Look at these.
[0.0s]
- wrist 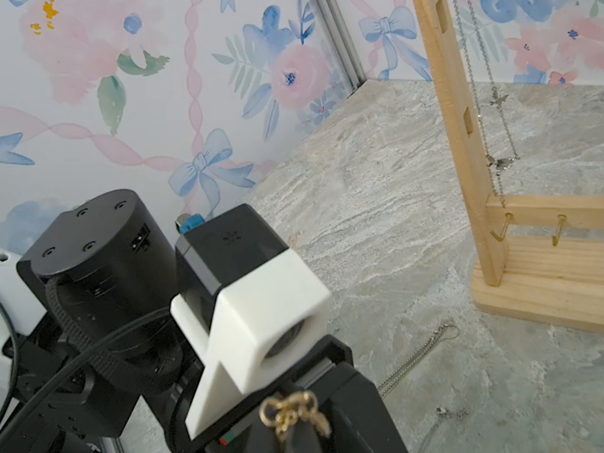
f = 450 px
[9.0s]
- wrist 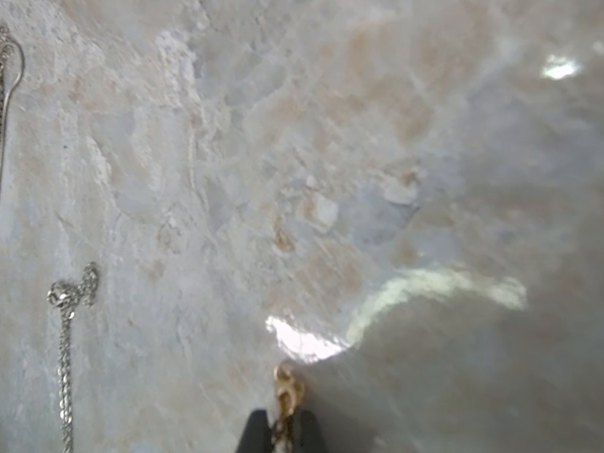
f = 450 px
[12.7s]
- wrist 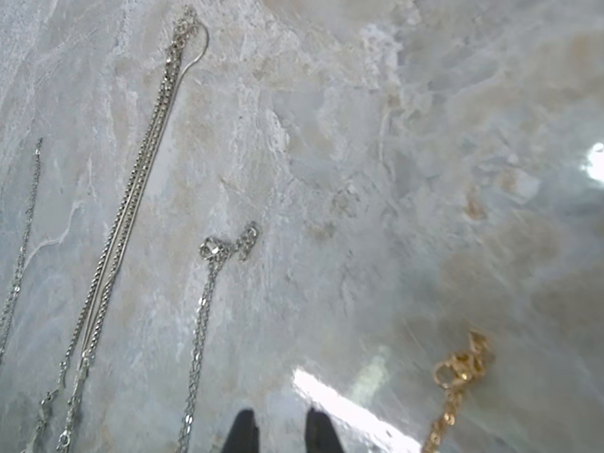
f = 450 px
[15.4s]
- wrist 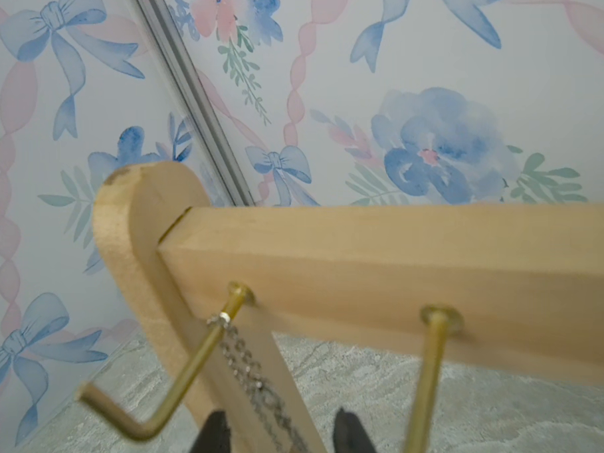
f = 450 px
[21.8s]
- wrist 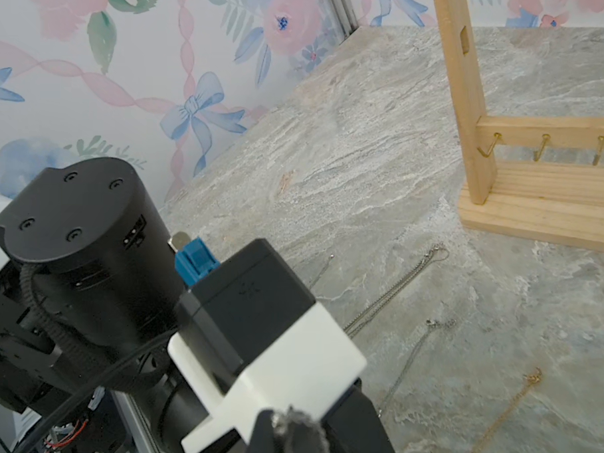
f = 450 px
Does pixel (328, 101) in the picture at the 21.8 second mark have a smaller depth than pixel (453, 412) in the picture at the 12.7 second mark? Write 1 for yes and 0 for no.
0
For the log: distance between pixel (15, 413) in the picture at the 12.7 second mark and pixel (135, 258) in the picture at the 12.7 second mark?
Approximately 12.9 centimetres
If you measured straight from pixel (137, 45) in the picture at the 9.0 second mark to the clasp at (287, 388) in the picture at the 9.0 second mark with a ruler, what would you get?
Approximately 8.8 centimetres
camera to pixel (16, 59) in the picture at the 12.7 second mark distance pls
Approximately 25.6 centimetres
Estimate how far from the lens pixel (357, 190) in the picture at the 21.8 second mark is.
Approximately 58.1 centimetres
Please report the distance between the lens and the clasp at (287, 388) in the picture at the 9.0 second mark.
Approximately 10.2 centimetres
